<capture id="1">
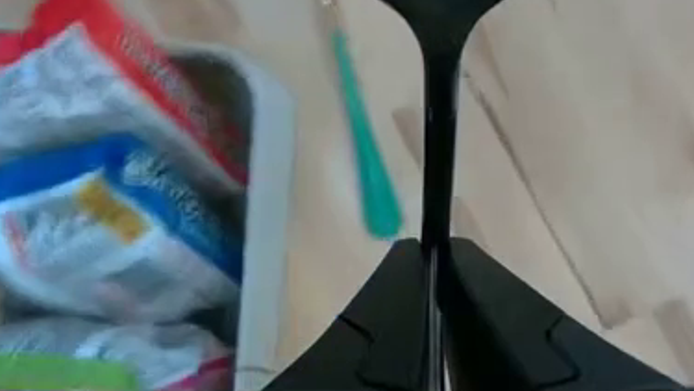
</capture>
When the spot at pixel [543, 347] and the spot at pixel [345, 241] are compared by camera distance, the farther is the spot at pixel [345, 241].
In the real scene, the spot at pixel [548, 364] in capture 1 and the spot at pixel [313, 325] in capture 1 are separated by 28 cm, point to point.
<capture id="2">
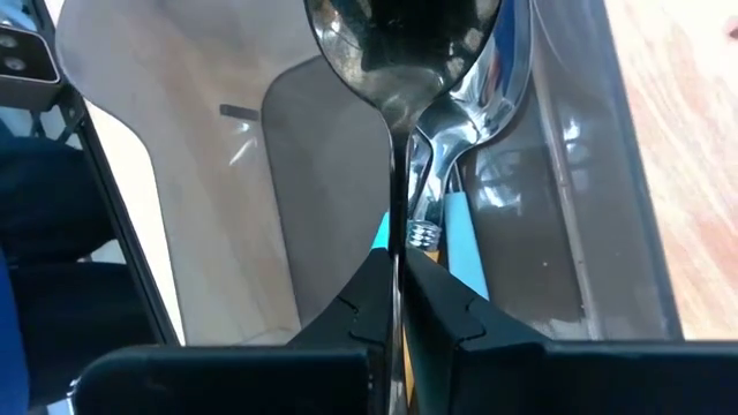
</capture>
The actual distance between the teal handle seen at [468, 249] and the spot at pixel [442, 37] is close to 7 cm.
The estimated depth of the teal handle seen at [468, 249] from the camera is 13 cm.
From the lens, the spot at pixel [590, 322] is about 13 cm away.
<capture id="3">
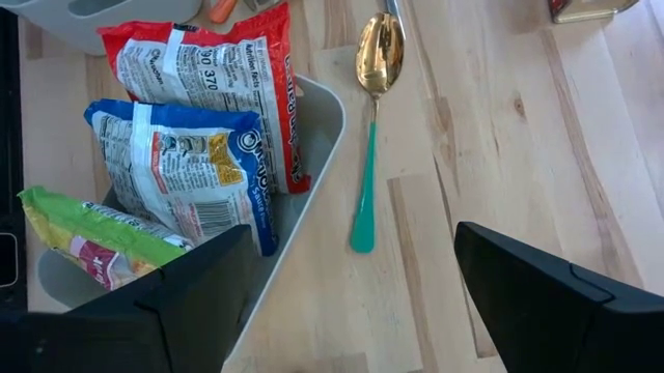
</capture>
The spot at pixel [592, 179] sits 28 cm from the camera.
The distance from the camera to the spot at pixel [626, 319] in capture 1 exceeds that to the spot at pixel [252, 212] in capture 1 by 5 cm.
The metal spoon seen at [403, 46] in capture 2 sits 9 cm from the camera.
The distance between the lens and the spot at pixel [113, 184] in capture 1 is 25 cm.
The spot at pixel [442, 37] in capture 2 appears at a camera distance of 9 cm.
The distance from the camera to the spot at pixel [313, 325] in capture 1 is 34 cm.
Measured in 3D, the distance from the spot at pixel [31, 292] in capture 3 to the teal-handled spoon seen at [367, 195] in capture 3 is 29 cm.
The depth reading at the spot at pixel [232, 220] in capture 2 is 20 cm.
